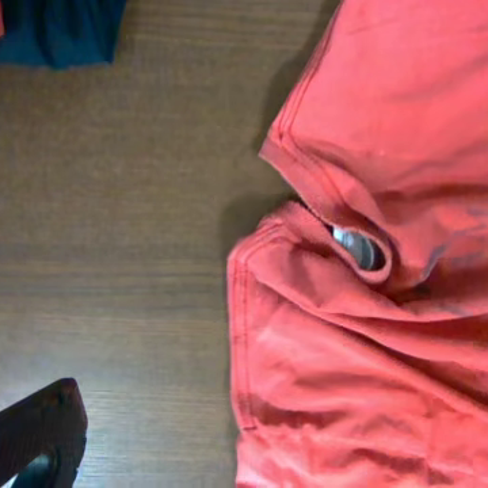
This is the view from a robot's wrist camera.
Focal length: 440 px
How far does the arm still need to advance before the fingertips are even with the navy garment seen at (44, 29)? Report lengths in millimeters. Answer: 208 millimeters.
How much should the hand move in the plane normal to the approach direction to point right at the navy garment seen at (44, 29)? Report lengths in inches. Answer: Left 5.8 inches / up 2.9 inches.
